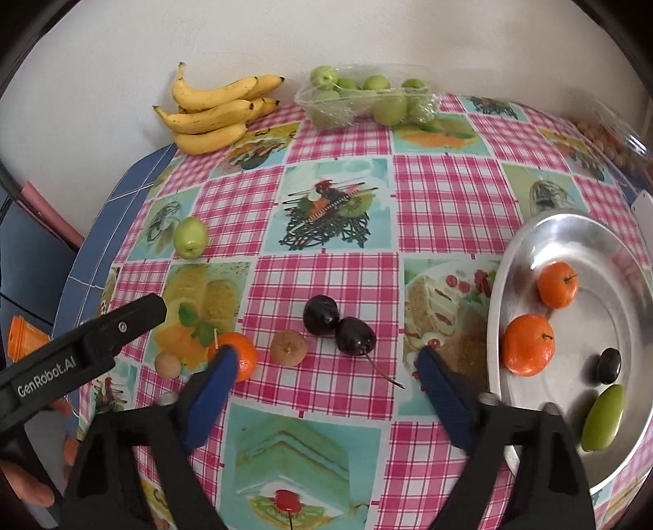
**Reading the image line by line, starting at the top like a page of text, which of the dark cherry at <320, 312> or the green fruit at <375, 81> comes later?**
the dark cherry

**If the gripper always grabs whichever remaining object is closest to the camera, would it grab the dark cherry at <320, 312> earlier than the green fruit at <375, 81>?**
yes

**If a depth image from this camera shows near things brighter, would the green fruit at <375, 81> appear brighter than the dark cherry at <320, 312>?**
no

